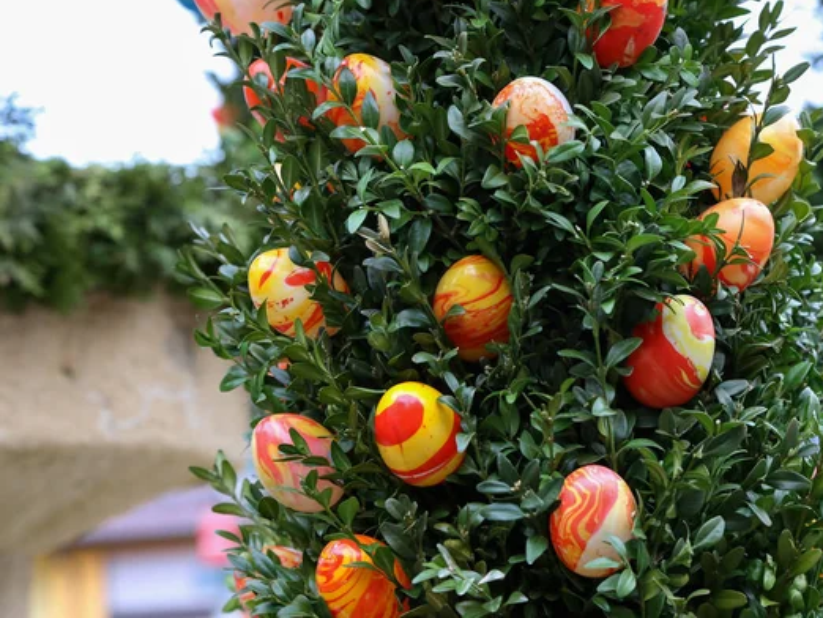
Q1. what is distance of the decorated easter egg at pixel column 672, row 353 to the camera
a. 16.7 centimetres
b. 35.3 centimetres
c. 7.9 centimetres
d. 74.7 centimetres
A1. d.

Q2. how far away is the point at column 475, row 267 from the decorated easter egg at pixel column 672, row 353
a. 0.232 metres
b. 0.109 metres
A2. b.

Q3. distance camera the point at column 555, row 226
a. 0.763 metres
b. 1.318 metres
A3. a.

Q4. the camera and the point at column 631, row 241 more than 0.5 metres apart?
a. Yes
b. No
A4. a.

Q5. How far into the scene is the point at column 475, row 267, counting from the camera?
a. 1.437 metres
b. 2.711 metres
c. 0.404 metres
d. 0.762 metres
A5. d.

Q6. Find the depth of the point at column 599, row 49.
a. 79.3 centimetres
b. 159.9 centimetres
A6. a.

